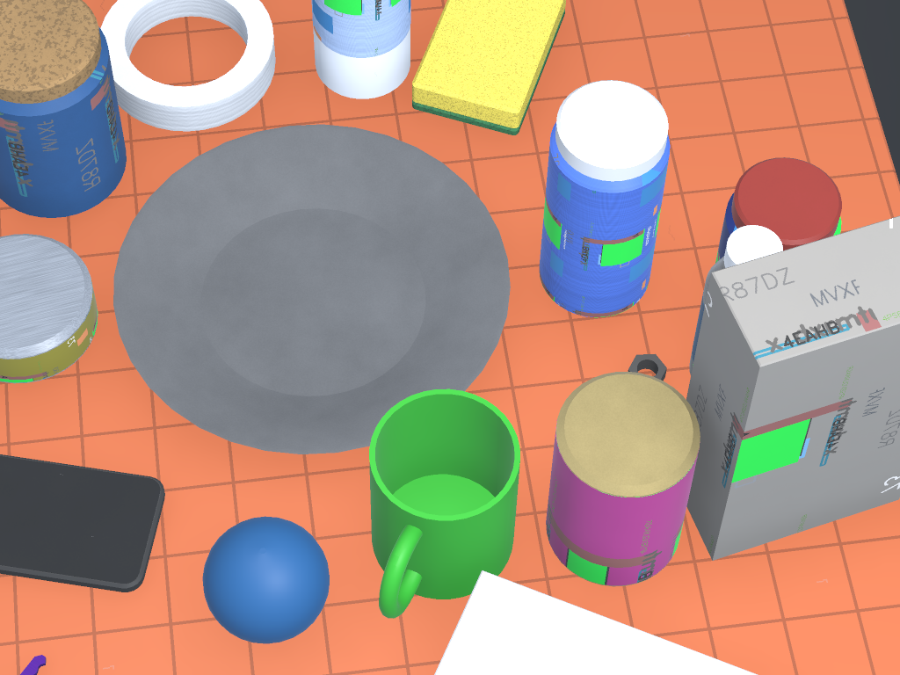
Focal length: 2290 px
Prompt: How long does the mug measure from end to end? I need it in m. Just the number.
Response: 0.12

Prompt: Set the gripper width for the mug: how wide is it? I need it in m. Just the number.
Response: 0.08

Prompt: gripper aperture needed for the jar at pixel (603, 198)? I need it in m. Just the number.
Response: 0.06

